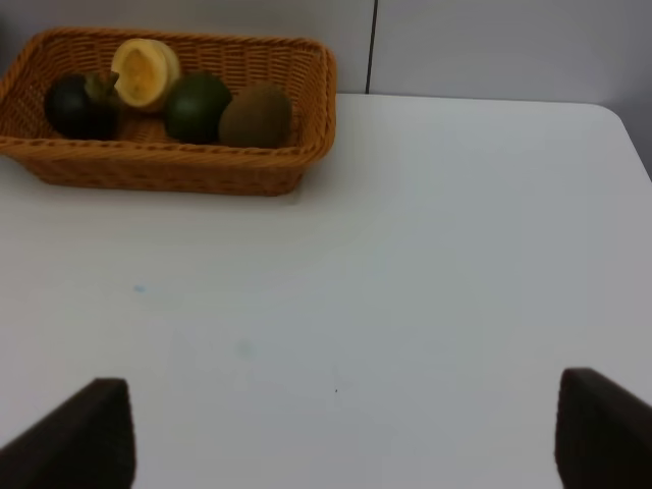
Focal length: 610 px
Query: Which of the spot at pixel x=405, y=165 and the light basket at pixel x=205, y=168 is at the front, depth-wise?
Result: the light basket at pixel x=205, y=168
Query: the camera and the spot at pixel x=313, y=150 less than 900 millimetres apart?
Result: yes
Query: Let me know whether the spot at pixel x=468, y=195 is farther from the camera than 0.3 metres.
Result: yes
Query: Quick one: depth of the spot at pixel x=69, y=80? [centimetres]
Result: about 53.4 centimetres
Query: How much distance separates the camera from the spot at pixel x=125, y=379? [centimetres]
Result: about 42.2 centimetres
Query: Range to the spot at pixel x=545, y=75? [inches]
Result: about 25.1 inches
